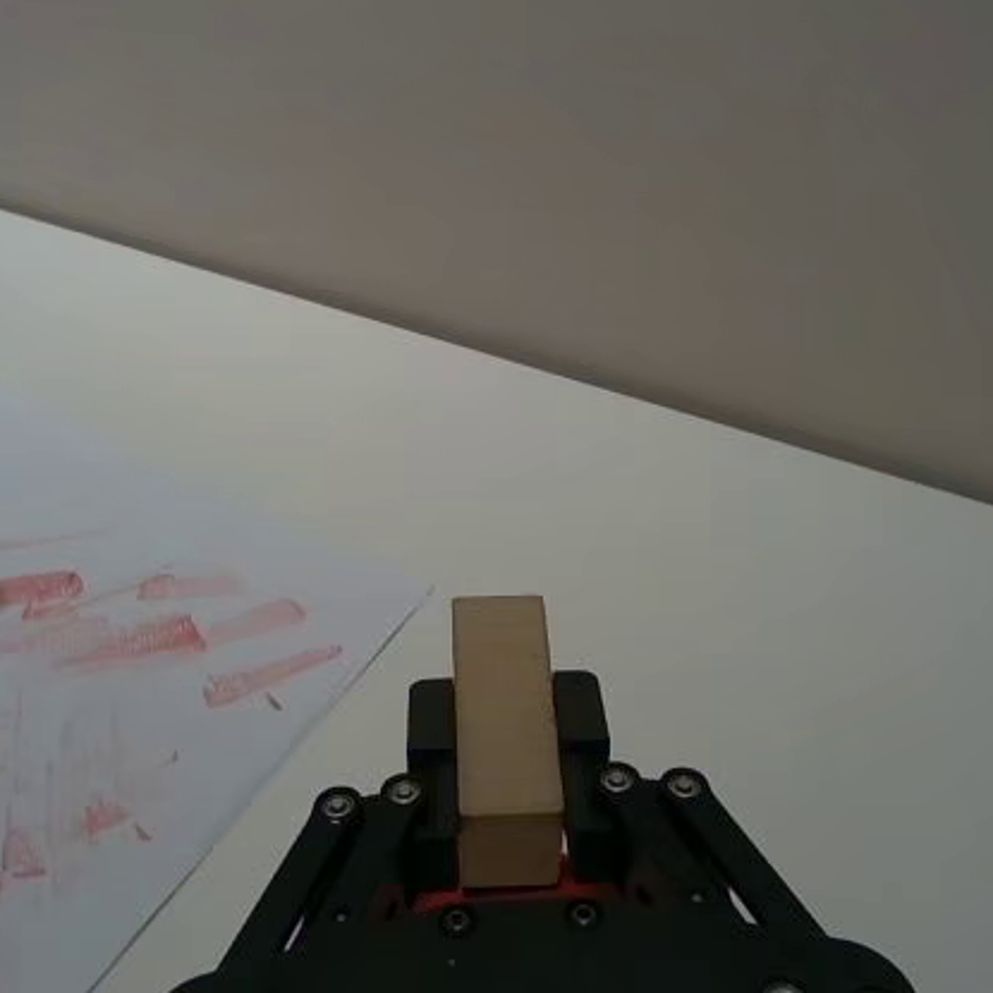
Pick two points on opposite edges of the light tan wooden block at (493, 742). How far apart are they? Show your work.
True size ≈ 1.7 cm
Opposite edges: (456, 744), (559, 740)
Size in the image = √((559 − 456)² + (744 − 740)²) = 103 px
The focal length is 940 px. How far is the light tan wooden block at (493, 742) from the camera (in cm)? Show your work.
Distance = focal length × true size / size in the image = 940 × 1.7 / 103 = 15.5 cm
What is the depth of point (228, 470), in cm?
36.5
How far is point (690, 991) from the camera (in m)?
0.10
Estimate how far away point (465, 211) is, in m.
0.43
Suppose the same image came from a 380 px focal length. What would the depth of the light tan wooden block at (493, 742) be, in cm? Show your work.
Distance = focal length × true size / size in the image = 380 × 1.7 / 103 = 6.3 cm
